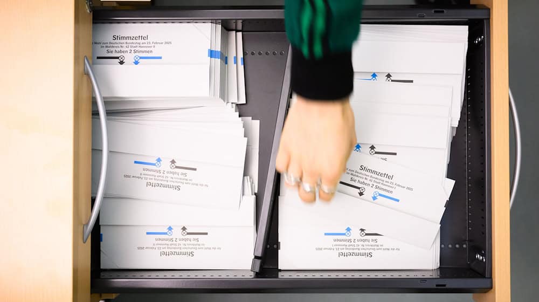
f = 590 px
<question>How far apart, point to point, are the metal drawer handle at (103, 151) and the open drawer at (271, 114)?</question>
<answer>0.235m</answer>
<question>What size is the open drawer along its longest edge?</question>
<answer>0.507m</answer>
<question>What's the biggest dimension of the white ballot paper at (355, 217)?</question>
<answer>0.207m</answer>
